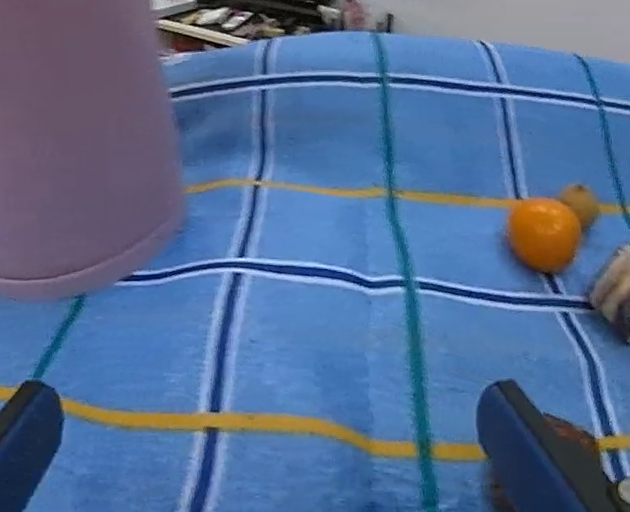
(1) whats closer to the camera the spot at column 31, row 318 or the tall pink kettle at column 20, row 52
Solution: The tall pink kettle at column 20, row 52.
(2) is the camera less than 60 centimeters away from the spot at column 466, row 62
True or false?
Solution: True.
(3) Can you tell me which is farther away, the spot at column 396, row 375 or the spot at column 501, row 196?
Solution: The spot at column 501, row 196.
